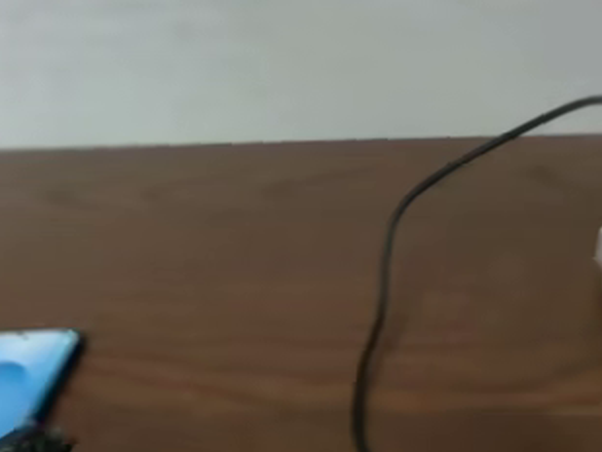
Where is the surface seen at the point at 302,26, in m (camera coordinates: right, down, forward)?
(0.003, -0.179, 0.570)

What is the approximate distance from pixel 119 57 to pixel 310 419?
1.414ft

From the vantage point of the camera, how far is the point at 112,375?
14.24 inches

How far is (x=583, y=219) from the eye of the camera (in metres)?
0.448

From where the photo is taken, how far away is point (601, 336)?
0.342 m

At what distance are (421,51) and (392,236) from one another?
0.205 metres

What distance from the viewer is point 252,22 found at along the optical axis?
0.576m

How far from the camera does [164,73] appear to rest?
2.020ft

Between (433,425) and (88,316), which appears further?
(88,316)

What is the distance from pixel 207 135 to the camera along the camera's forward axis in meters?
0.640

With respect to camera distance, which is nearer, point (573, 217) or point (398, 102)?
point (573, 217)

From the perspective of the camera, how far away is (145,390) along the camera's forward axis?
0.348 m

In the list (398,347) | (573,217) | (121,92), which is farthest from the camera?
(121,92)

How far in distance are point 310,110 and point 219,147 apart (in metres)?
0.096

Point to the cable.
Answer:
(375, 332)

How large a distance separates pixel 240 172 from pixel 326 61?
0.130 m

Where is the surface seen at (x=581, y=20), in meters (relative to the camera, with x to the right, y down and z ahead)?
(0.242, -0.177, 0.527)

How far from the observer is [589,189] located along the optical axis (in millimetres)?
483
